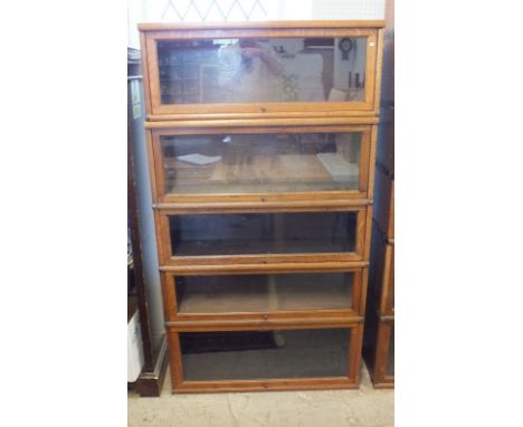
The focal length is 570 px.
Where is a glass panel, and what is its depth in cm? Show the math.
Location: (263, 70)
Endpoints: (160, 70), (363, 68)
Size in pixels = sqrt((363 - 160)^2 + (70 - 68)^2) = 203 px
Physical size: about 77.3 cm
Depth = focal length * physical size / size in pixels = 570 * 77.3 / 203 = 217.0 cm
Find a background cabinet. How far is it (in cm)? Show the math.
Location: (383, 234)
Endpoints: (380, 385), (390, 6)
Size in pixels = sqrt((390 - 380)^2 + (385 - 6)^2) = 379 px
Physical size: about 161.4 cm
Depth = focal length * physical size / size in pixels = 570 * 161.4 / 379 = 242.7 cm
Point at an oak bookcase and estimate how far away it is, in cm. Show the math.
Location: (263, 199)
Endpoints: (263, 25), (263, 387)
Size in pixels = 387 - 25 = 362 px
Physical size: about 146.5 cm
Depth = focal length * physical size / size in pixels = 570 * 146.5 / 362 = 230.7 cm
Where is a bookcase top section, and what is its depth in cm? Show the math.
Location: (257, 25)
Endpoints: (139, 27), (384, 25)
Size in pixels = sqrt((384 - 139)^2 + (27 - 25)^2) = 245 px
Physical size: about 88.6 cm
Depth = focal length * physical size / size in pixels = 570 * 88.6 / 245 = 206.1 cm
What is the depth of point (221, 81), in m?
2.20
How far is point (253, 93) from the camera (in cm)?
221.3
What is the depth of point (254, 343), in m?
2.57
